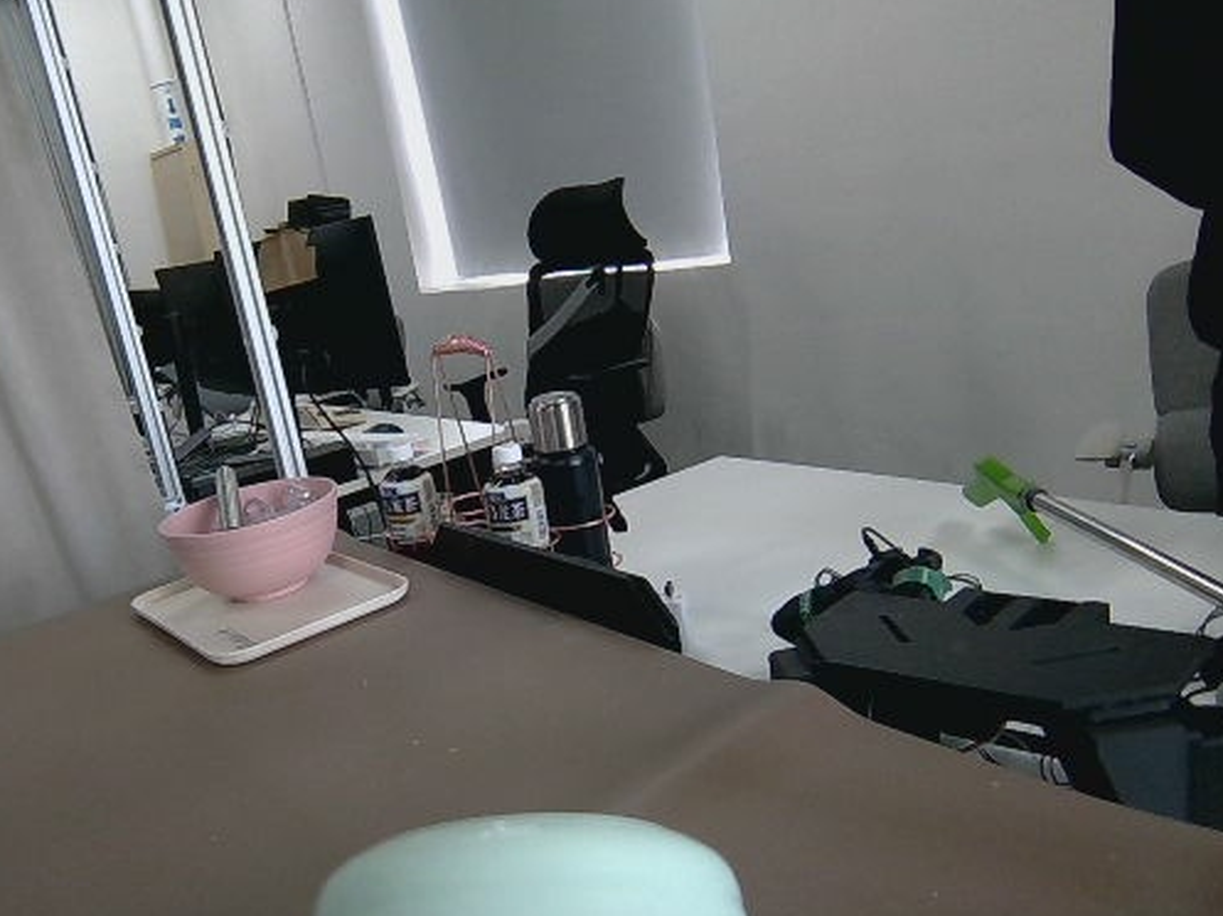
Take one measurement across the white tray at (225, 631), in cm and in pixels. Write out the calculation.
True span ≈ 25.8 cm
Edge pixels: (163, 630), (408, 586)
Span in pixels = sqrt((408 - 163)^2 + (630 - 586)^2) = 249 px
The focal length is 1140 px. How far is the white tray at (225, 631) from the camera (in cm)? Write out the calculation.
Depth = focal length * true span / span in pixels = 1140 * 25.8 / 249 = 118.1 cm
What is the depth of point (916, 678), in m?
0.732
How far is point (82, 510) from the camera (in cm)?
189.2
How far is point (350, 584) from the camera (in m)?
1.209
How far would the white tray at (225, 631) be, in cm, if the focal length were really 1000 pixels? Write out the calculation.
Depth = focal length * true span / span in pixels = 1000 * 25.8 / 249 = 103.6 cm
